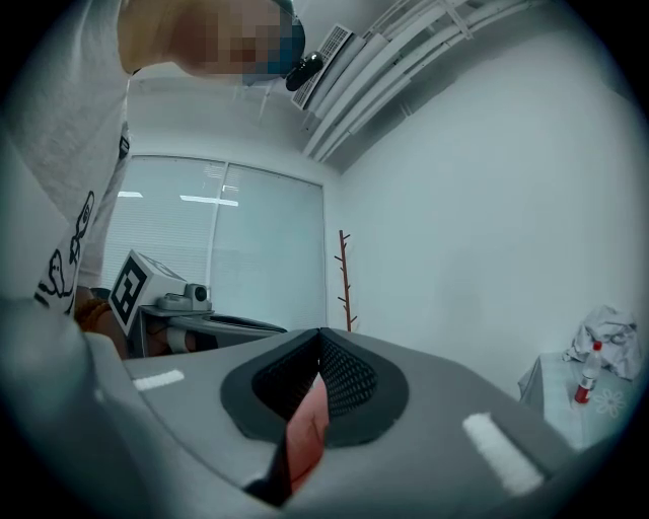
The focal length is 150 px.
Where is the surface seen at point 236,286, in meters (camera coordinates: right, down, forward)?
(-0.702, 0.232, 1.135)

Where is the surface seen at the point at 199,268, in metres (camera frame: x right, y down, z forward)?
(-0.969, 0.081, 1.005)

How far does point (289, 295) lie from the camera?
1346 millimetres

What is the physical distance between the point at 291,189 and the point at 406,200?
3.560 feet

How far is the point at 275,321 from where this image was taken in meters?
1.24

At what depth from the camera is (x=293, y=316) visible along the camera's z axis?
1.33 meters

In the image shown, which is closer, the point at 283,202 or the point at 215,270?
the point at 215,270

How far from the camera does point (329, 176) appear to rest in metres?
1.73

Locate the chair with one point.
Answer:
(304, 436)

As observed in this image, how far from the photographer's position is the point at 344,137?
1336 mm

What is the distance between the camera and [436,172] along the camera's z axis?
0.83 meters

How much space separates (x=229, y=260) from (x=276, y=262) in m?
0.39

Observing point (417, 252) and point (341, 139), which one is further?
point (341, 139)

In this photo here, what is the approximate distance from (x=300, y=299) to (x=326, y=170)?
1508 mm

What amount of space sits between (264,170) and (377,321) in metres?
1.77

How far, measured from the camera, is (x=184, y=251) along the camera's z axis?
3.141ft

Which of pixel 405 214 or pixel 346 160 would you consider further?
pixel 346 160

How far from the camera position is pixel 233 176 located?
3.962ft
